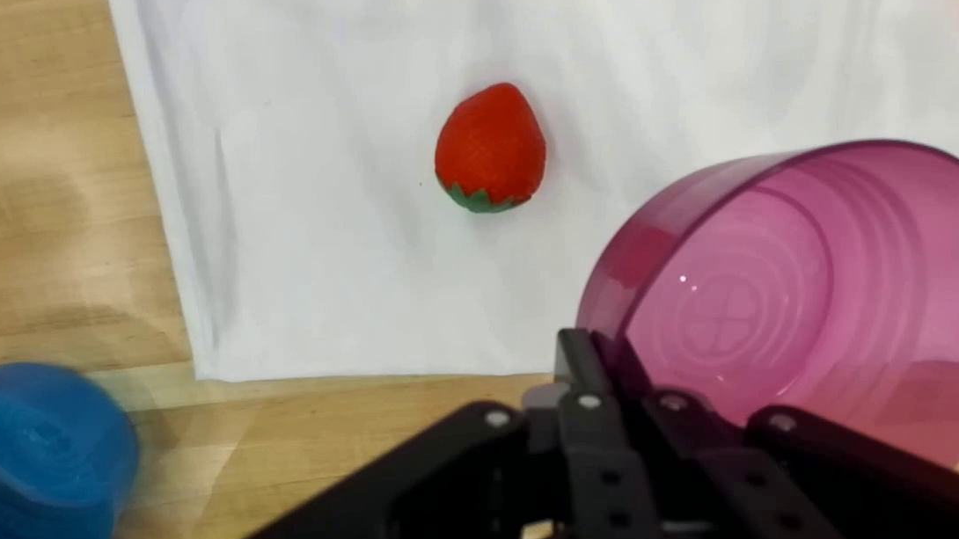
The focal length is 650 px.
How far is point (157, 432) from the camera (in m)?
0.362
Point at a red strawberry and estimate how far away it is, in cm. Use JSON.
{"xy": [490, 157], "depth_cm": 25.0}
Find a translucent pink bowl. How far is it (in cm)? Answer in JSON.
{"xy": [807, 282], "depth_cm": 20.2}
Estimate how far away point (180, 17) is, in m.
0.271
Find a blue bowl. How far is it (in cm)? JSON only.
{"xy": [1, 474], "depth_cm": 37.7}
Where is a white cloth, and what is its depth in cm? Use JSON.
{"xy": [349, 278], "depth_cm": 31.3}
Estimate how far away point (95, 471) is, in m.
0.323
